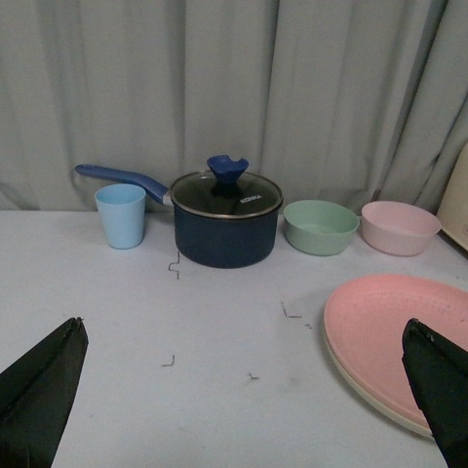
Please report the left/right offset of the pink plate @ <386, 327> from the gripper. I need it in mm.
Close to 209 mm to the right.
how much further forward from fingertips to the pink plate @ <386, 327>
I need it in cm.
Approximately 26.4 cm.
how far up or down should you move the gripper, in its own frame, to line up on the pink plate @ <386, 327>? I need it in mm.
Move 246 mm down.
